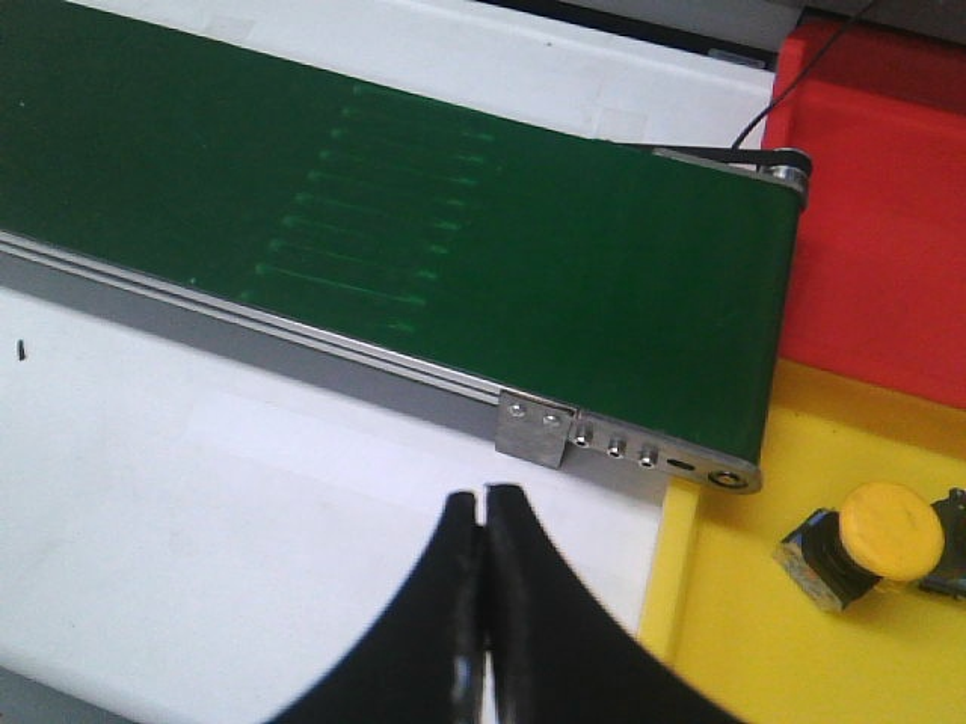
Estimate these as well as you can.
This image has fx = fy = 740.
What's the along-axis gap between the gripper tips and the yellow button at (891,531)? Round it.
15cm

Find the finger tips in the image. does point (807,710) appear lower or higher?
Lower

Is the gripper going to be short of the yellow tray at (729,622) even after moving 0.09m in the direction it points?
Yep

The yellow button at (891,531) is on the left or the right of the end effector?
Right

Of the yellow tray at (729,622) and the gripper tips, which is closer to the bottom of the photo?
The yellow tray at (729,622)

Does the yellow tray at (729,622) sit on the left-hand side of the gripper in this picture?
Nope

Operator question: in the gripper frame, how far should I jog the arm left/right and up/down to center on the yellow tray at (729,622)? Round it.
Right 11cm and down 17cm

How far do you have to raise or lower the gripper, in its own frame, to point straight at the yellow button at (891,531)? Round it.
Down 10cm

